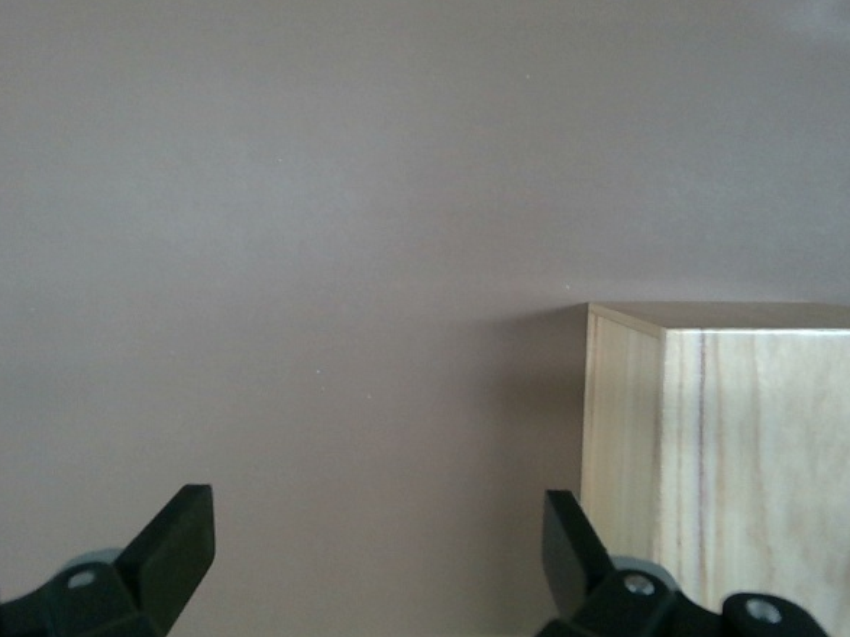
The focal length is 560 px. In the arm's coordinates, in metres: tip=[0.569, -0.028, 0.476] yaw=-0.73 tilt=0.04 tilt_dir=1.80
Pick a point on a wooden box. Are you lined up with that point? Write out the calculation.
Wooden box: pixel (730, 411)
Where the gripper would land: (419, 337)
Offset right in the image ≈ 0.244 m
Offset up in the image ≈ -0.038 m
Image right, in the arm's axes = (cos(yaw), sin(yaw)) = (cos(-0.73), sin(-0.73)) = (0.745, -0.667)
Image up, in the arm's axes = (-sin(yaw), cos(yaw)) = (0.667, 0.745)
Move = offset right × image right + offset up × image up = 0.244 × (0.745, -0.667) + (-0.038) × (0.667, 0.745) = (0.156, -0.191) m
Goal = tip + move = (0.569, -0.028) + (0.156, -0.191) = (0.725, -0.219) m
Length of the move = √(0.156² + (-0.191)²) = 0.247 m
Lined up (within 0.02 m)? 0.247 ≥ 0.02, so no
